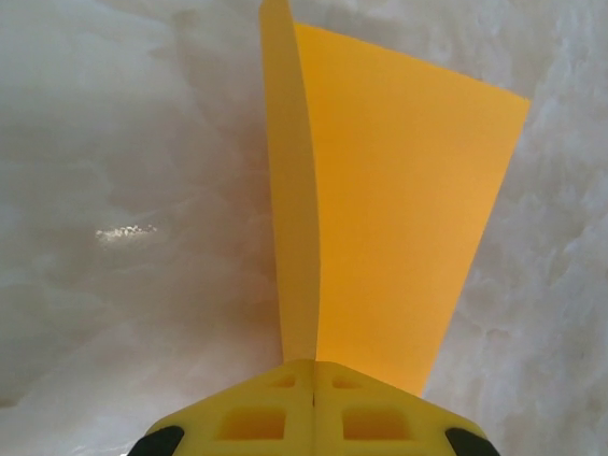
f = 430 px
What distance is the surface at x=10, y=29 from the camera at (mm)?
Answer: 100 millimetres.
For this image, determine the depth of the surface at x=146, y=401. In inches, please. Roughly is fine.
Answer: 5 inches.
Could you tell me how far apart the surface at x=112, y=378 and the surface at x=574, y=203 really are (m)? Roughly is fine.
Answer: 0.25 metres.
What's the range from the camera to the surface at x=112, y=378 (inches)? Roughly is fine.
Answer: 4 inches.
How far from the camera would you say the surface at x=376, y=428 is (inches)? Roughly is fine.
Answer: 3 inches.
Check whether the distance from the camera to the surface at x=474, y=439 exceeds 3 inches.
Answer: No.
